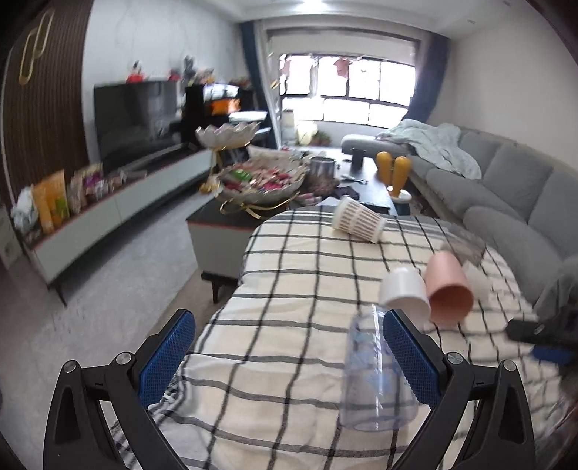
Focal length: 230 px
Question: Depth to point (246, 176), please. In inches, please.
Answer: 28.0 in

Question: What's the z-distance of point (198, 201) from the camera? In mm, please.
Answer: 1871 mm

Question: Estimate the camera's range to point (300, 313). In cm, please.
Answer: 27.7 cm

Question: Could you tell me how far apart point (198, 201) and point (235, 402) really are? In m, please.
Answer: 1.907 m

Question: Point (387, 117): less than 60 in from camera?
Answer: no

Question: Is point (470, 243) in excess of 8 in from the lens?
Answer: yes

